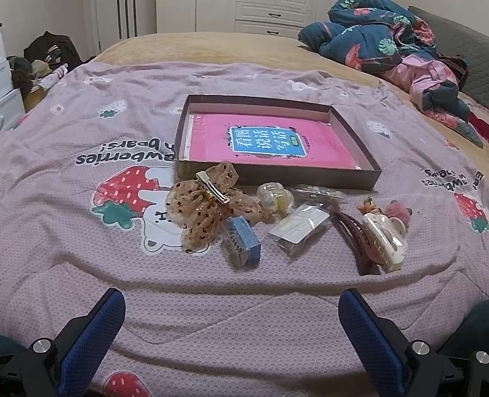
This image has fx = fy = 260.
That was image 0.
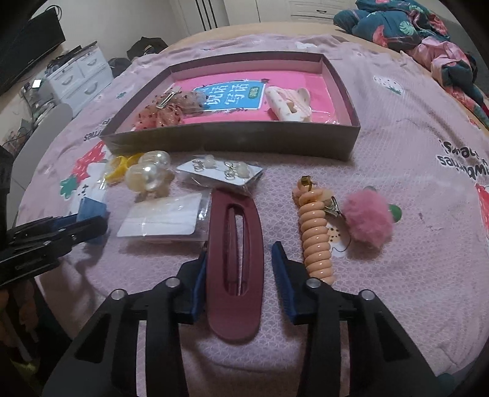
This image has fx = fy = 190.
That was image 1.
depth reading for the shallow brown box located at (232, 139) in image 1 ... 15.9 cm
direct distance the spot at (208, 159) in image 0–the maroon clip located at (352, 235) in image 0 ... 22.6 cm
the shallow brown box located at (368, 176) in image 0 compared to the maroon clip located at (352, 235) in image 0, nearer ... The maroon clip
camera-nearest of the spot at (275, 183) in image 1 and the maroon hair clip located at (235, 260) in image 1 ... The maroon hair clip located at (235, 260) in image 1
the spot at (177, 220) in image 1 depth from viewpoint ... 12.1 cm
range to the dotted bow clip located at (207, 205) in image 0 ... 27.4 cm
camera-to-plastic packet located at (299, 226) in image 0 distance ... 28.2 cm
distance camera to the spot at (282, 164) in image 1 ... 15.6 cm
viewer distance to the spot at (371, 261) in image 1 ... 9.7 cm
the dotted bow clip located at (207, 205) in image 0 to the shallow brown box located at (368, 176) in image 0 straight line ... 24.7 cm
